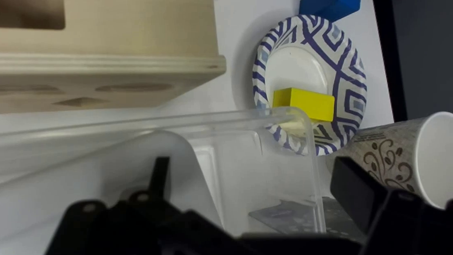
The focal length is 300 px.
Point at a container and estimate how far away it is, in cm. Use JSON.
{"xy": [259, 176], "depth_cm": 28.7}
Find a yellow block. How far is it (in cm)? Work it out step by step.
Position in the image: (315, 102)
Endpoints: (273, 98), (333, 110)
Apparent span = √((333 - 273)² + (110 - 98)²) = 61 px
True span ≈ 6.7 cm
Distance = focal length × true span / apparent span = 300 × 6.7 / 61 = 33.0 cm
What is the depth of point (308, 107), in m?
0.32
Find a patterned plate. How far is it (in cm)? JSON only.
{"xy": [308, 33], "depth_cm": 33.2}
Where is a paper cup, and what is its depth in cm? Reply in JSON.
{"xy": [401, 150], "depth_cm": 27.1}
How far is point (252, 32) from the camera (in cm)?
33.4
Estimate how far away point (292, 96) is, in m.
0.31
